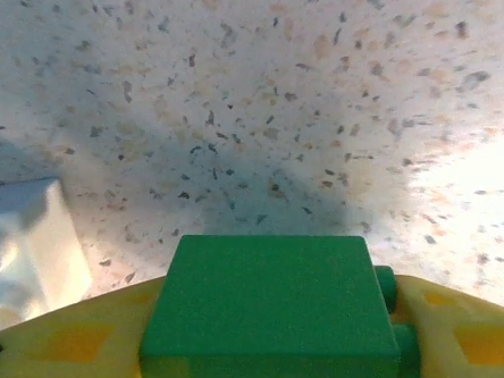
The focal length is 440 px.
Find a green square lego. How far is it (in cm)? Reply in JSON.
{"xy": [270, 324], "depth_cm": 7.2}
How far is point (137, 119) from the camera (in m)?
0.106
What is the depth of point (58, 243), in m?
0.108
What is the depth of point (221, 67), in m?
0.101
